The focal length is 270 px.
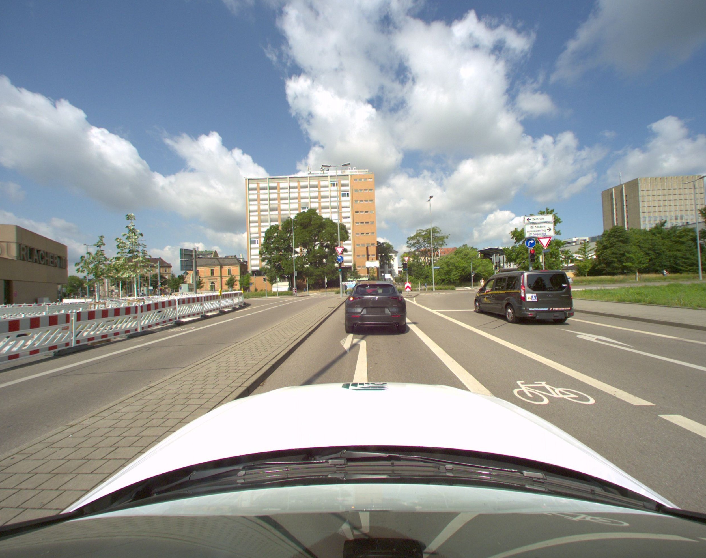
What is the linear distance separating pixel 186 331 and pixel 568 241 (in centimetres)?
6424

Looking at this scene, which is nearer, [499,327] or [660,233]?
[499,327]

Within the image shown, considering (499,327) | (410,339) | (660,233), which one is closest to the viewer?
(410,339)

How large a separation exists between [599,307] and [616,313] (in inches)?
77.2

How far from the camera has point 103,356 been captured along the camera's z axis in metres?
6.73

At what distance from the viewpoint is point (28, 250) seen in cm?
2604

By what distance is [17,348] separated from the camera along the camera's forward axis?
7.92 meters

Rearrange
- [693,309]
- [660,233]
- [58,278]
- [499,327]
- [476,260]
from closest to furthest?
[499,327], [693,309], [58,278], [476,260], [660,233]

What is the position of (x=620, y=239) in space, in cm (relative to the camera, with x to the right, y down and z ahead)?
(5529, -801, 5500)

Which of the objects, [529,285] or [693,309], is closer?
[529,285]

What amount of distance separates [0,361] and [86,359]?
57.6 inches

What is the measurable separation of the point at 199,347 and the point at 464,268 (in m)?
51.8

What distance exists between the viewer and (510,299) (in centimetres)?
915

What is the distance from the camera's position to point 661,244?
57.2m

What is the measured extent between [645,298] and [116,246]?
2709 centimetres

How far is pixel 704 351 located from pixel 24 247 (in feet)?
137

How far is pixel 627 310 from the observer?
34.2ft

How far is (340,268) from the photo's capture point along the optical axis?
241 ft

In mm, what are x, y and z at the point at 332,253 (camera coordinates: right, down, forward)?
(-4938, -6178, 66307)

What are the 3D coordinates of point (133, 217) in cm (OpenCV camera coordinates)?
(-1255, -346, 1607)

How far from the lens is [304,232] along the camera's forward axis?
209 feet

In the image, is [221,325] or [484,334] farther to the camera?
[221,325]

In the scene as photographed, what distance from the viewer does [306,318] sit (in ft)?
34.9
